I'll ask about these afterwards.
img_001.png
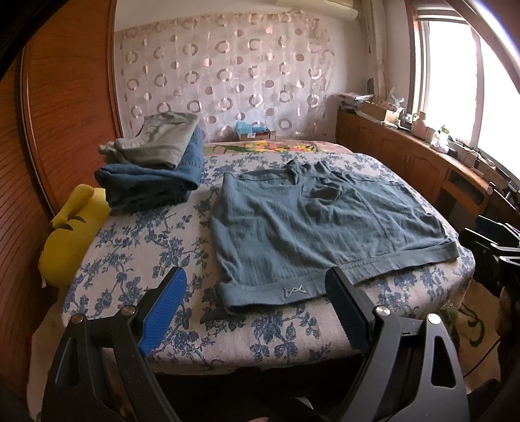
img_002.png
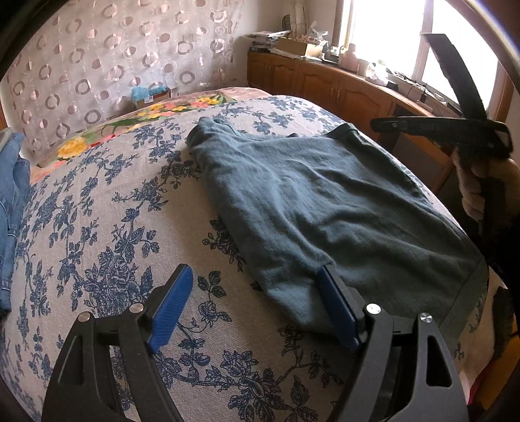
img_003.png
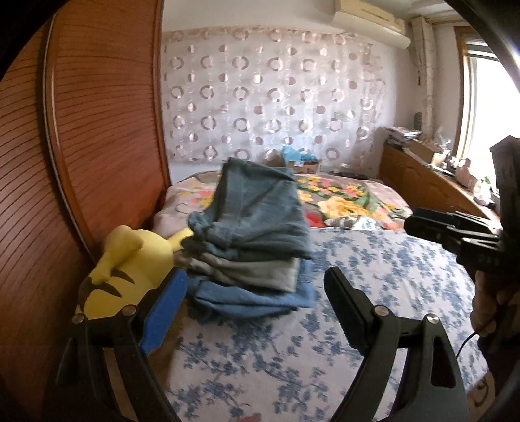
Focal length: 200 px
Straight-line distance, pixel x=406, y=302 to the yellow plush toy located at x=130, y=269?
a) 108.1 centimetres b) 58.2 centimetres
b

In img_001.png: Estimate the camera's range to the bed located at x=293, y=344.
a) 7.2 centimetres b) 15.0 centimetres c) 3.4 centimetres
b

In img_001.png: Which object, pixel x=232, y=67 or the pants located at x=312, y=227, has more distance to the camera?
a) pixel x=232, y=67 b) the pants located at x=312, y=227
a

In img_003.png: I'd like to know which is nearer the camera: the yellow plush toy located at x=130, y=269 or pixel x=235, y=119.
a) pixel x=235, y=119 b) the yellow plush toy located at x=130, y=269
b

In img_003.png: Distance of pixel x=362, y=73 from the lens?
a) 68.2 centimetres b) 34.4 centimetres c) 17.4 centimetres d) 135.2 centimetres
d

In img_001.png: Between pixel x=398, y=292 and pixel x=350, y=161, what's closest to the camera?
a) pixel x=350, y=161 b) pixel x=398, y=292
b

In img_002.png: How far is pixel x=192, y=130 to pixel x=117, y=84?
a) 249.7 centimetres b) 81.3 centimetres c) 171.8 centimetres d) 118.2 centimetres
c

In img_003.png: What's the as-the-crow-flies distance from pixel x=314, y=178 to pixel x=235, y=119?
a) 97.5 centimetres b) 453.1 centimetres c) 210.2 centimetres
a

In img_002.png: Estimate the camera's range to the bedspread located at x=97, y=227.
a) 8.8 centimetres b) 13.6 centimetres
b

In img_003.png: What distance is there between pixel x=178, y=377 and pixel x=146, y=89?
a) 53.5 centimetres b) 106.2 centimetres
b

